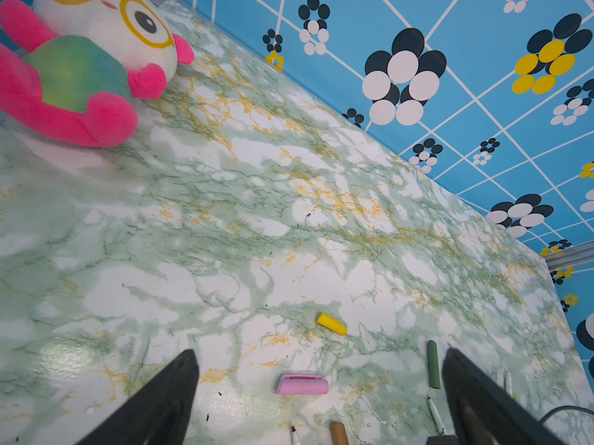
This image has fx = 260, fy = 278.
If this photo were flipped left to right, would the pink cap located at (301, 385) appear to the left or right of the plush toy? left
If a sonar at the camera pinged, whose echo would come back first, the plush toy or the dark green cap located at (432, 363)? the plush toy
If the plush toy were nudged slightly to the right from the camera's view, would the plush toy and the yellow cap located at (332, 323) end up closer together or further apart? closer together
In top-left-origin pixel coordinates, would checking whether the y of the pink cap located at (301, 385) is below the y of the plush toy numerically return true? no
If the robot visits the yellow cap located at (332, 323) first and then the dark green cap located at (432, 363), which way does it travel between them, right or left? right
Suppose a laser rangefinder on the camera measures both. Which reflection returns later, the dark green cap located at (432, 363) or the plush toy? the dark green cap
